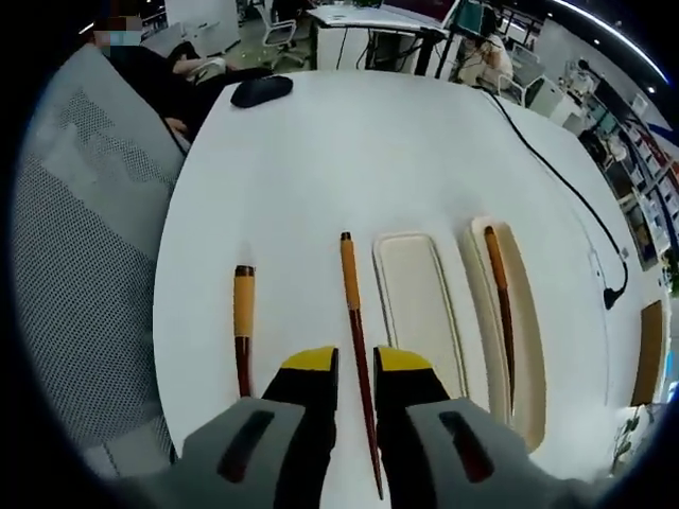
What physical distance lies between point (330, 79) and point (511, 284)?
16.06 inches

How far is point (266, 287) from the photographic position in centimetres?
16.0

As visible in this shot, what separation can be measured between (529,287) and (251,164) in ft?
0.976

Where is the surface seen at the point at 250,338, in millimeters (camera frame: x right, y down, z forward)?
(-72, 65, 140)

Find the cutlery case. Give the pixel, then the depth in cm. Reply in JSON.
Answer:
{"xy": [509, 329], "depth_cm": 14.8}

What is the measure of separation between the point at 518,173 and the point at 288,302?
1.127ft

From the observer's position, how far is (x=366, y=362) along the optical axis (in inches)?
5.61

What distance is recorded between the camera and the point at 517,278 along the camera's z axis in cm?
16.1

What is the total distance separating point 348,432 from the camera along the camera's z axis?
0.390ft

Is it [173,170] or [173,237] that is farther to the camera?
[173,170]

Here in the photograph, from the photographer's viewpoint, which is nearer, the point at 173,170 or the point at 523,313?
the point at 523,313

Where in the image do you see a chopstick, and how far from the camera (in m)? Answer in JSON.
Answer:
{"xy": [355, 329], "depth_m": 0.151}

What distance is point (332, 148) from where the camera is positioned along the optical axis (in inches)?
8.99

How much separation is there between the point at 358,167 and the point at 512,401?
0.269 metres

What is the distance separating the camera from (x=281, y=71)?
182.0 centimetres

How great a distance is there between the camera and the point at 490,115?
326 millimetres

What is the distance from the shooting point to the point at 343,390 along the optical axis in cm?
13.3

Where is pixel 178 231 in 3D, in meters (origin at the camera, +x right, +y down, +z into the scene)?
(-0.169, -0.016, 0.173)

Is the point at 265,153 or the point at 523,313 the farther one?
the point at 265,153
